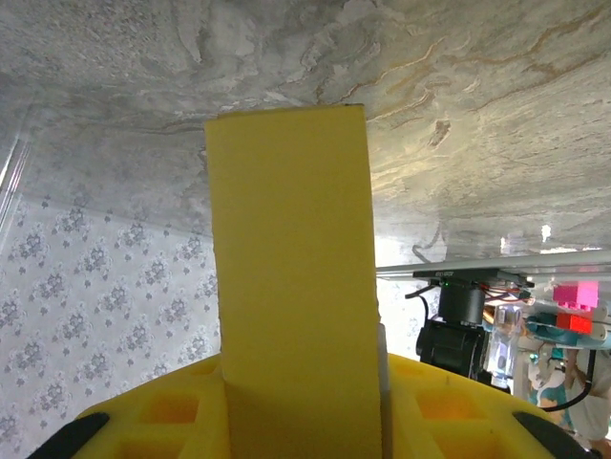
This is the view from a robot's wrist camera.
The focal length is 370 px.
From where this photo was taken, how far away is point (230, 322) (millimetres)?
73 mm.
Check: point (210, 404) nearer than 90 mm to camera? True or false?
true
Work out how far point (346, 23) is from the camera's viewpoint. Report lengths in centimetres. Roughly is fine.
It's roughly 11 cm from the lens.
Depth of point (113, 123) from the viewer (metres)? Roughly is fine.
Around 0.23 m.
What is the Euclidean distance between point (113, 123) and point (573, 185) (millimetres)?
My estimate is 260 mm.
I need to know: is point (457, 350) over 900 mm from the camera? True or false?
false
